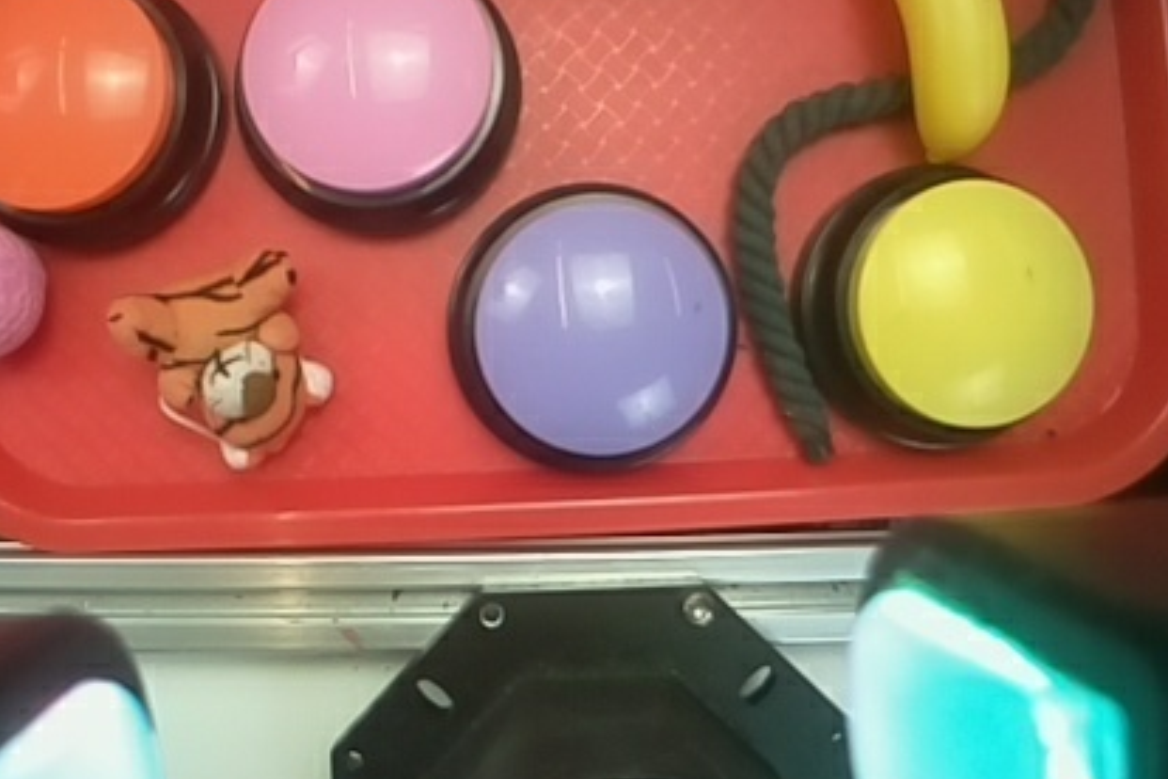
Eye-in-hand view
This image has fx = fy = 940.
Measured in 3D, the distance from the small plush tiger seen at 229,362 to the pink button seen at 379,71 is 3.6 inches.
For the purple button seen at 596,323, the width is 3.2 inches.
From where the picture was taken, the yellow button seen at 971,306 is about 10.1 inches away.
Taking depth into account, the banana seen at 935,18 and the yellow button seen at 971,306 are 3.2 inches apart.
